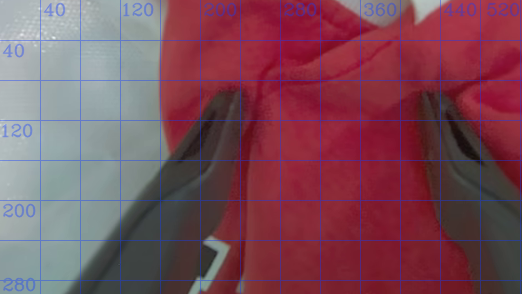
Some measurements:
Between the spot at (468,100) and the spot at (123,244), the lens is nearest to the spot at (123,244).
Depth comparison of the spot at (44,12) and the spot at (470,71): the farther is the spot at (44,12).
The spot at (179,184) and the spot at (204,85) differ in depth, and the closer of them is the spot at (179,184).
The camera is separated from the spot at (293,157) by 9.5 cm.
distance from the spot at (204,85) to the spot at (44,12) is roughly 6.9 cm
